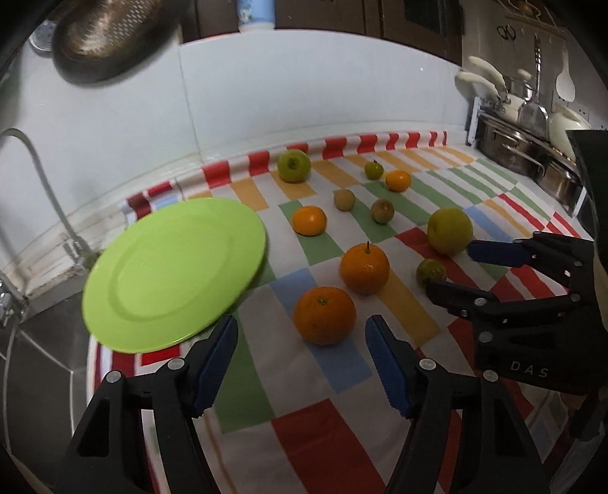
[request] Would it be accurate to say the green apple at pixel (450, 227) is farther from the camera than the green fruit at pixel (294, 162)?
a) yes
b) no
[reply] b) no
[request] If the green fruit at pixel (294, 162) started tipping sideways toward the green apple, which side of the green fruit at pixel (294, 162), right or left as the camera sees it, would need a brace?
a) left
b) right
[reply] b) right
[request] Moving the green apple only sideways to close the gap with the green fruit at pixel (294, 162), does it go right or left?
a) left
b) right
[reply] a) left
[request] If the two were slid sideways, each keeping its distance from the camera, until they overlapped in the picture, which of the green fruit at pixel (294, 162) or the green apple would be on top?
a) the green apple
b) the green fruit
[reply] a) the green apple
